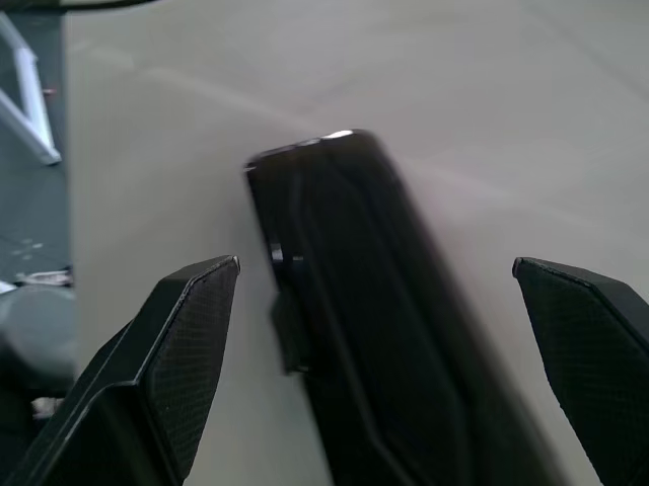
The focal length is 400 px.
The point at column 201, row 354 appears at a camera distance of eight centimetres.
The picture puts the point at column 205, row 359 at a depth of eight centimetres.
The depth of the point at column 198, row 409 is seven centimetres.
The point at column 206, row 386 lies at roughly eight centimetres from the camera.
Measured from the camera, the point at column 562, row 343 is eight centimetres away.
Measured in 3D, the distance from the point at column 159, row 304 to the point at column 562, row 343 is eight centimetres.
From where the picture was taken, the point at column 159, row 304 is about seven centimetres away.
